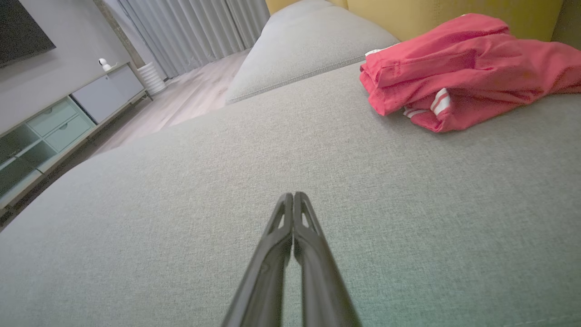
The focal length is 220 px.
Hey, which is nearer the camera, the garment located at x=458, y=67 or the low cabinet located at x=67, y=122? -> The garment
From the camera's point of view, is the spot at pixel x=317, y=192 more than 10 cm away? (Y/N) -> Y
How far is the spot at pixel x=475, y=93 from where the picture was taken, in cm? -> 21.0 cm
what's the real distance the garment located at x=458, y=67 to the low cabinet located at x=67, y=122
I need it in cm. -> 259.7 cm
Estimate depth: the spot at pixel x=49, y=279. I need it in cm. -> 26.7 cm
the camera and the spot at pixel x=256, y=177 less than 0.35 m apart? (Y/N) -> Y
